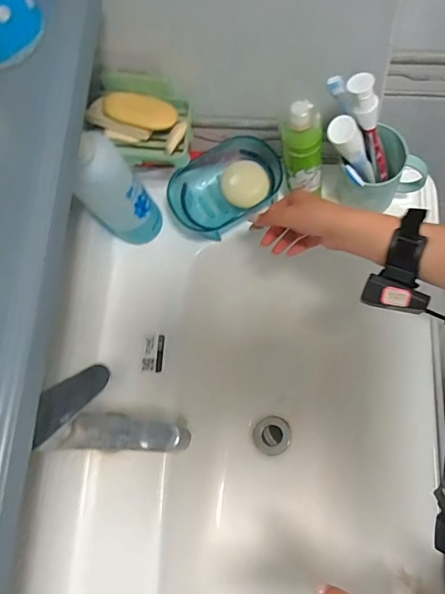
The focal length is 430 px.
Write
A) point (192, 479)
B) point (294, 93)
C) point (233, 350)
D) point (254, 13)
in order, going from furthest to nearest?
point (233, 350), point (192, 479), point (294, 93), point (254, 13)

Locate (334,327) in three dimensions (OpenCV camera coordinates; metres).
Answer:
(0.195, 0.054, 0.692)

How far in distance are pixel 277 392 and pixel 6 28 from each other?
0.531 metres

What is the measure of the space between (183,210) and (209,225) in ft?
0.126

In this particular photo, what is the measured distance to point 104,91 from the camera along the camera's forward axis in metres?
0.615

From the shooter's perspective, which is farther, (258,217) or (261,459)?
(261,459)

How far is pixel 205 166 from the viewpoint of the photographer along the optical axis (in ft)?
2.107

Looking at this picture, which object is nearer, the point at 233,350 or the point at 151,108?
the point at 151,108

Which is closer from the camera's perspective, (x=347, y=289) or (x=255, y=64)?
(x=255, y=64)

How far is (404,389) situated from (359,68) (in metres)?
0.468

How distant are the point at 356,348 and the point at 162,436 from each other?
0.379m

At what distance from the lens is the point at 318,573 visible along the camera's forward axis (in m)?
0.569

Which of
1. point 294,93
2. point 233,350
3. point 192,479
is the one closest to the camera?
point 294,93

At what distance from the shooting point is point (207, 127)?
0.644 metres

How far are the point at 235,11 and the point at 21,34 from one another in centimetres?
22.6

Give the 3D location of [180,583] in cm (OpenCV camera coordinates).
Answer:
(-4.8, 37.8, 55.4)

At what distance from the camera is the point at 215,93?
60.2 cm

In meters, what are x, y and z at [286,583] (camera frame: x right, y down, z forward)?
(0.095, 0.408, 0.563)

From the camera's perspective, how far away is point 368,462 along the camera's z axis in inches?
25.20

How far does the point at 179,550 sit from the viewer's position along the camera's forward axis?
0.584 meters

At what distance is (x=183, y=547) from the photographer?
587 millimetres

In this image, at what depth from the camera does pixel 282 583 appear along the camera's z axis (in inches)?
22.21

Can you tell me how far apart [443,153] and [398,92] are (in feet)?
0.597
